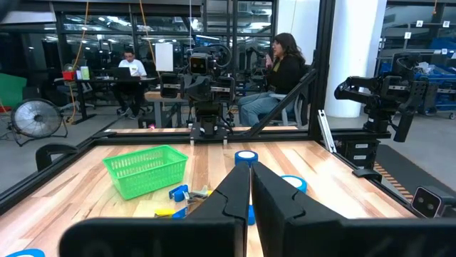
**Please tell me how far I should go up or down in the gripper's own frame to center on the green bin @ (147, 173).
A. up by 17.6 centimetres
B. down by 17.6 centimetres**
B

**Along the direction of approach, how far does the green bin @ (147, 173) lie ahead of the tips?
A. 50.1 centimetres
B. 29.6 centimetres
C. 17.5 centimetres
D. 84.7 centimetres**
B

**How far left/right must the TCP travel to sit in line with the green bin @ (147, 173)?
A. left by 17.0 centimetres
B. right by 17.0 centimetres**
A

